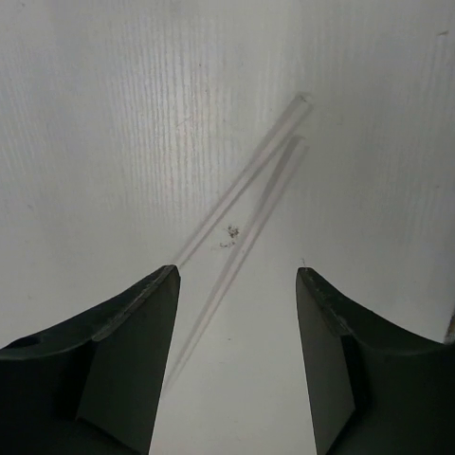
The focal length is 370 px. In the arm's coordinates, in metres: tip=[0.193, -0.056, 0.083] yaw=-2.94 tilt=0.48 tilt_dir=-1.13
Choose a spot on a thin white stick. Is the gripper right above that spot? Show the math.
Thin white stick: pixel (296, 149)
Going straight down, the gripper lands at: (256, 210)
Gap right in the image ≈ 0.021 m
Gap up in the image ≈ 0.037 m
Image right, in the arm's axes = (cos(yaw), sin(yaw)) = (cos(-2.94), sin(-2.94)) = (-0.980, -0.200)
Image up, in the arm's axes = (-sin(yaw), cos(yaw)) = (0.200, -0.980)
Move = gap right × image right + gap up × image up = 0.021 × (-0.980, -0.200) + 0.037 × (0.200, -0.980) = (-0.013, -0.040) m
Goal = tip + move = (0.193, -0.056) + (-0.013, -0.040) = (0.180, -0.096) m
Distance to move = √((-0.013)² + (-0.040)²) = 0.042 m
Lined up (within 0.02 m)? 0.042 ≥ 0.02, so no
